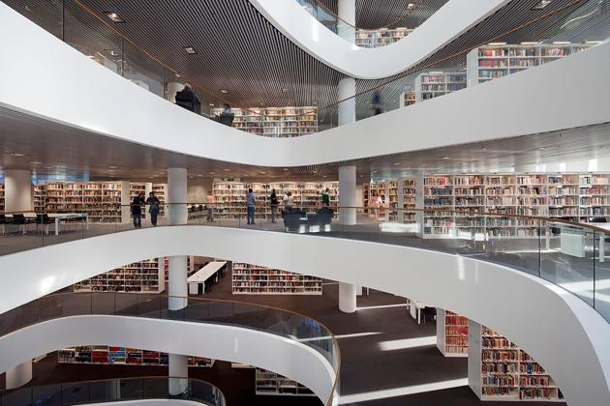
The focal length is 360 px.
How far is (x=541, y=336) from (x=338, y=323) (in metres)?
6.28

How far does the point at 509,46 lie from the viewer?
4164 millimetres

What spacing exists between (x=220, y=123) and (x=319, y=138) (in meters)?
2.09

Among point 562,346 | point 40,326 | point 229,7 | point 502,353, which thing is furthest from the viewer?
point 40,326

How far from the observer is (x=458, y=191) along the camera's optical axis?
7836mm

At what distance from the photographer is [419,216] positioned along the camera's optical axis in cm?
572

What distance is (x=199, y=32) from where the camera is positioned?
258 inches

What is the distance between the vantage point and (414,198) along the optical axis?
8.85 metres

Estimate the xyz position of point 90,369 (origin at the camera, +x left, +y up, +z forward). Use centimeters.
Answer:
(586, -456, 972)

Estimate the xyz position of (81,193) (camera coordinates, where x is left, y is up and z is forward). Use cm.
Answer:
(823, 34, 1312)

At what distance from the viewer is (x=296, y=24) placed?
682 centimetres

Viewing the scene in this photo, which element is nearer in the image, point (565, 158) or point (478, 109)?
point (478, 109)

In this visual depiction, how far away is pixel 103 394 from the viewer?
7.61m

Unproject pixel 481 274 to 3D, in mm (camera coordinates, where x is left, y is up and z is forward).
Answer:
(-2192, -883, 4414)

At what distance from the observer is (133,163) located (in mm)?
7633

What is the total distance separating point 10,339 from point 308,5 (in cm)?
921

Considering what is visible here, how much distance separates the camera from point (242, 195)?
14.2 m

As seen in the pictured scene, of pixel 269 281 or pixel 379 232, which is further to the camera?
pixel 269 281

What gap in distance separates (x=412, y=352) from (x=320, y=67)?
6771 millimetres

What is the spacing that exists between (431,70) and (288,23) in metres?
2.83

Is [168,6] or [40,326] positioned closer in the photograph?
[168,6]

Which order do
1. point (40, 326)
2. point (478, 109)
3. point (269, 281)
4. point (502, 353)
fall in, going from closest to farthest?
point (478, 109)
point (502, 353)
point (40, 326)
point (269, 281)

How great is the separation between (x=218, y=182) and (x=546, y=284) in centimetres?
1254
